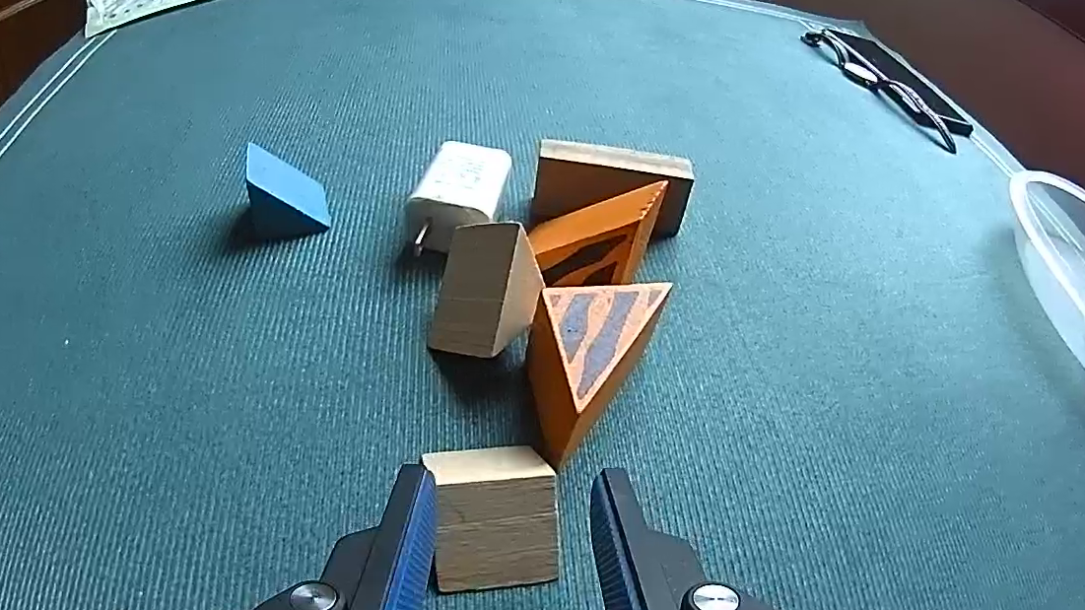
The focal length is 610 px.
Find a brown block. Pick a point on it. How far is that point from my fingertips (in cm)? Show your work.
Where the fingertips would meet: at (507, 483), depth ≈ 13.1 cm
Brown block: at (488, 295), depth ≈ 17.0 cm
Ahead = object depth − fingertip depth = 17.0 − 13.1 = 3.9 cm
Right of the fingertips ≈ -0.5 cm
Down from the fingertips ≈ -4.3 cm
Straight-line distance = √(ahead² + right² + down²) = √(3.9² + (-0.5)² + (-4.3)²) = 5.8 cm
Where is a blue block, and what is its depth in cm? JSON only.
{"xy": [286, 197], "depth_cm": 20.2}
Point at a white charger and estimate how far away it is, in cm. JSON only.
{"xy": [460, 188], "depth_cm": 20.3}
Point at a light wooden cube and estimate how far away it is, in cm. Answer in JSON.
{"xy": [494, 495], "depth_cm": 13.3}
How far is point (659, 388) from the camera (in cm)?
18.1
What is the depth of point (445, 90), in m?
0.301
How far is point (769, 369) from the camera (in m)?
0.190
